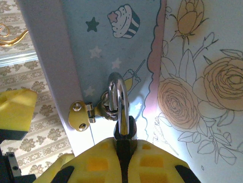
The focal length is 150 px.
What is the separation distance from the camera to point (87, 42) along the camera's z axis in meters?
0.08

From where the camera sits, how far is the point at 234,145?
0.08 metres

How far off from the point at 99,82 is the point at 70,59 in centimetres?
2.3

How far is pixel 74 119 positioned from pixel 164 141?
8.4 centimetres

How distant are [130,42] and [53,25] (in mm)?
44

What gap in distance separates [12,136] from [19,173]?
1.72 inches

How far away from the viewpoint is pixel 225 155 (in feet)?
0.27

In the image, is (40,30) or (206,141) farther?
(206,141)

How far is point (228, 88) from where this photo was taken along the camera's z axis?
0.07 meters

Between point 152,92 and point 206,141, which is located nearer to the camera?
point 206,141

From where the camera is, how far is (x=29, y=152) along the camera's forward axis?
760 mm

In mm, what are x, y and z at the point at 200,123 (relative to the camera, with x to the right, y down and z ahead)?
(49, 20, 92)

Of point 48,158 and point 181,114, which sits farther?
point 48,158

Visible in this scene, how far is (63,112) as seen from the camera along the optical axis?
0.09m

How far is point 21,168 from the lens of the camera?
2.406 ft

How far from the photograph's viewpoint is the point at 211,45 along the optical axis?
7.1 centimetres

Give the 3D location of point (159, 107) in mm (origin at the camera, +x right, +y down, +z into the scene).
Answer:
(31, 13, 125)
